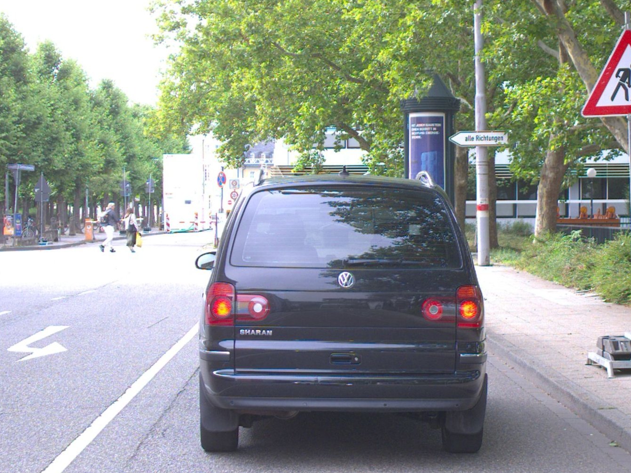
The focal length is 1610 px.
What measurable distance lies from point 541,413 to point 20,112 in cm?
5482

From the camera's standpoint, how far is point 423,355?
8839 millimetres

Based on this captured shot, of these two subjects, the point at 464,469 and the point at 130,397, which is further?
the point at 130,397

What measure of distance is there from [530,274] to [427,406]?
2488 centimetres

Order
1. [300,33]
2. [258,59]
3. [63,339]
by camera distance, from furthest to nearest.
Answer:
[258,59]
[300,33]
[63,339]

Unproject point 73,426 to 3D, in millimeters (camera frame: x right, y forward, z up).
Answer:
(-1684, 11200, -1308)

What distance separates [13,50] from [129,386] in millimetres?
53100

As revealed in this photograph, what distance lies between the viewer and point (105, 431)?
36.0 feet

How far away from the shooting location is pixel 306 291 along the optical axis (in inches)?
349

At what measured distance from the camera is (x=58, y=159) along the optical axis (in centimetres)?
7685

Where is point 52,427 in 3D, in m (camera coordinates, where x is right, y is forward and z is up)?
(-1.80, 11.05, -1.30)

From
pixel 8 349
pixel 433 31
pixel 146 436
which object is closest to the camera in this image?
pixel 146 436

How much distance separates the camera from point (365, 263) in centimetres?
885

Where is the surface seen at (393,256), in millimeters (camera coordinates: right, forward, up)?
(436, 8986, -108)

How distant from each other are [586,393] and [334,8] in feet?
118

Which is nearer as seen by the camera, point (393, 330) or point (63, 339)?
point (393, 330)

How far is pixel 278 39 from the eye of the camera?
1807 inches

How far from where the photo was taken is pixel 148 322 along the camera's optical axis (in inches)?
844

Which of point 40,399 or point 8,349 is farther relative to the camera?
point 8,349

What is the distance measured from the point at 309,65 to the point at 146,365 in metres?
32.1

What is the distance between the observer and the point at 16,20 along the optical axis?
7094 cm

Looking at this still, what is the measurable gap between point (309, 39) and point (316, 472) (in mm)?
35978

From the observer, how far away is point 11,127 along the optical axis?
63.7m
